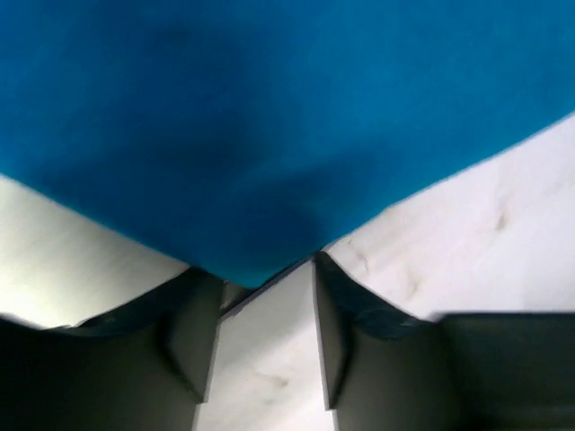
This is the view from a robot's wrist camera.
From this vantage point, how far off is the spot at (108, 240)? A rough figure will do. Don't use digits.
One hundred twelve millimetres
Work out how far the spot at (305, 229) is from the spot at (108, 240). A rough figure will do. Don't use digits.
Sixty-six millimetres
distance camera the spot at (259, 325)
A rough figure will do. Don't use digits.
One hundred sixty-three millimetres
